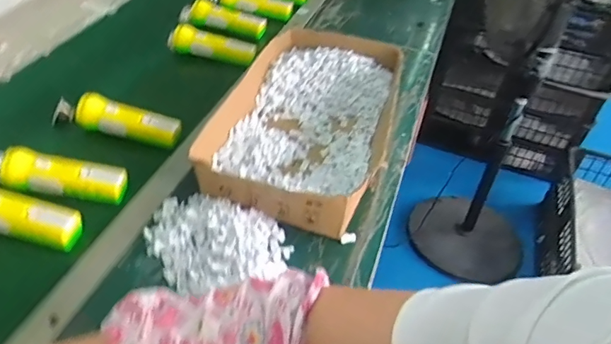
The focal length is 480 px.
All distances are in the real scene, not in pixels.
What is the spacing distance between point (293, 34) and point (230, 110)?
0.238 m

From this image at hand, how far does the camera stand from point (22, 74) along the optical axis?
0.896 meters

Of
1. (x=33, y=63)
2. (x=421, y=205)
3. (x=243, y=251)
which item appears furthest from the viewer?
(x=421, y=205)

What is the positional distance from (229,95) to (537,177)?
1493 millimetres

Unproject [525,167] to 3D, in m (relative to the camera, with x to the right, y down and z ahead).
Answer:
(0.817, -0.017, 1.874)

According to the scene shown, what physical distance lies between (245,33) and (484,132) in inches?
46.39

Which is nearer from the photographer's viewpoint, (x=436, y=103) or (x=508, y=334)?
(x=508, y=334)

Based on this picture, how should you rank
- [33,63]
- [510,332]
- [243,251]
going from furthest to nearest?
[33,63], [243,251], [510,332]

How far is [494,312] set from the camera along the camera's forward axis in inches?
11.84

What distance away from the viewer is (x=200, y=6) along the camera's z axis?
1034 mm

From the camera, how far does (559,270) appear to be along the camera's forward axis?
4.584ft

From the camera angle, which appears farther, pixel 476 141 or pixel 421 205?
pixel 476 141

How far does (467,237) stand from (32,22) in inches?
54.22

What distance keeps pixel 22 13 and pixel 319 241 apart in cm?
104.7

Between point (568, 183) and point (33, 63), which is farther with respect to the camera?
point (568, 183)

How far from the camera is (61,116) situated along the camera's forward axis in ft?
2.525

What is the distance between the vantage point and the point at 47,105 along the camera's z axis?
0.937 m

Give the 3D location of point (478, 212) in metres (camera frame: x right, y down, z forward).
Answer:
(0.550, 0.130, 1.596)

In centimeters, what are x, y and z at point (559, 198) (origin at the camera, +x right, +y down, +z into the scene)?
(81.4, 8.6, 162.9)

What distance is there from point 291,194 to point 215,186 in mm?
106

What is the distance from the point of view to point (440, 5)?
4.196ft

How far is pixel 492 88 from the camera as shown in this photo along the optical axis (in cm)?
177.9

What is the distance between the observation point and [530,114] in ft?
5.705
